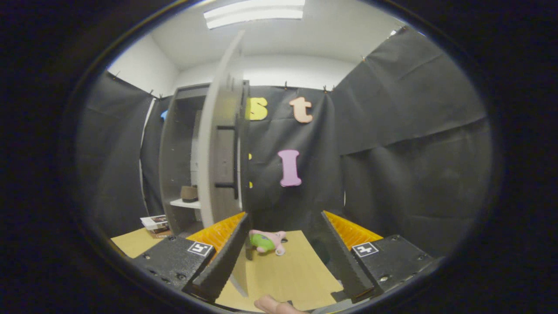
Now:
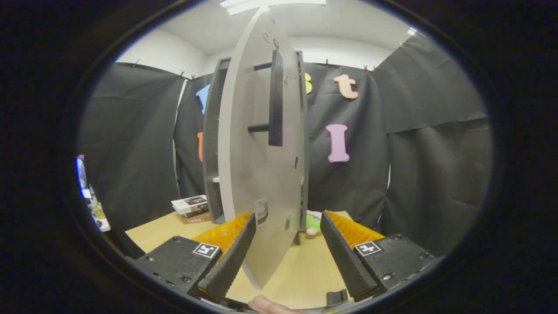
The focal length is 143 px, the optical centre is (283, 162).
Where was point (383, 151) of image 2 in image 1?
[337, 172]
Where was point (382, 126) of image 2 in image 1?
[335, 148]
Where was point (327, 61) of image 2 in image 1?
[286, 83]
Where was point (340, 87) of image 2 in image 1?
[294, 111]
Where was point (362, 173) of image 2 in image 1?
[316, 195]
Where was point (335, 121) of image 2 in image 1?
[288, 146]
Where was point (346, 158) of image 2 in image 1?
[298, 182]
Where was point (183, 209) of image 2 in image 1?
[150, 226]
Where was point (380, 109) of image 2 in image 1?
[335, 131]
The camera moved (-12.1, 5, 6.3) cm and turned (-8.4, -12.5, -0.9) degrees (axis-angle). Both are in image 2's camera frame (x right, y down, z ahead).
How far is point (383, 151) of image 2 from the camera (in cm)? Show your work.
In image 1: (337, 172)
Lens distortion: too large to triangulate
Depth by eye ≈ 91.6 cm
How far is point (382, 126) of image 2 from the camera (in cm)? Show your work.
In image 1: (335, 148)
Lens distortion: too large to triangulate
Depth by eye ≈ 90.6 cm
